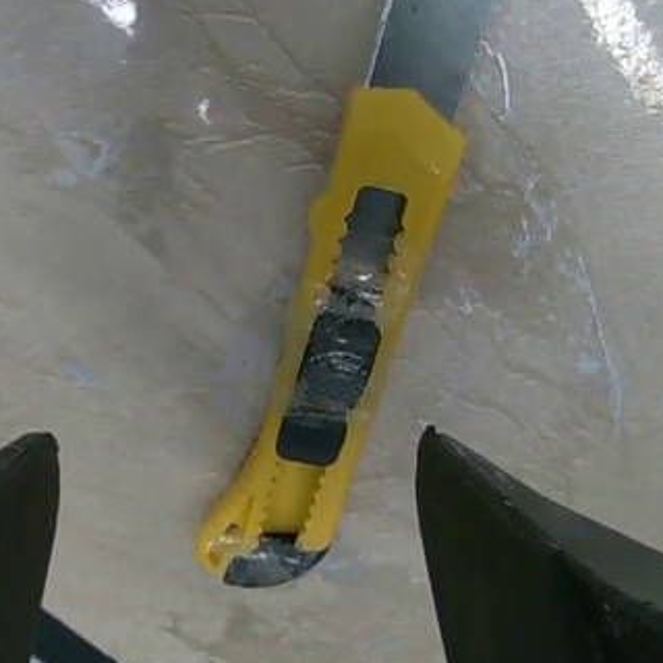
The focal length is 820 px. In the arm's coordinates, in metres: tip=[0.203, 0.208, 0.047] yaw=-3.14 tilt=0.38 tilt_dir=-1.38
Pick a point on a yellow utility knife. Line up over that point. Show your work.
Yellow utility knife: at (376, 220)
Going straight down, the gripper lands at: (249, 346)
Gap right in the image: about 0.024 m
Gap up in the image: about 0.035 m
Image right, in the arm's axes = (cos(yaw), sin(yaw)) = (cos(-3.14), sin(-3.14)) = (-1.000, -0.002)
Image up, in the arm's axes = (-sin(yaw), cos(yaw)) = (0.002, -1.000)
Move = gap right * image right + gap up * image up = 0.024 * (-1.000, -0.002) + 0.035 * (0.002, -1.000) = (-0.024, -0.035) m
Target = tip + move = (0.203, 0.208) + (-0.024, -0.035) = (0.179, 0.173) m
Distance to move = sqrt((-0.024)^2 + (-0.035)^2) = 0.042 m
Already lined up (within 0.02 m)? 0.042 >= 0.02, so no
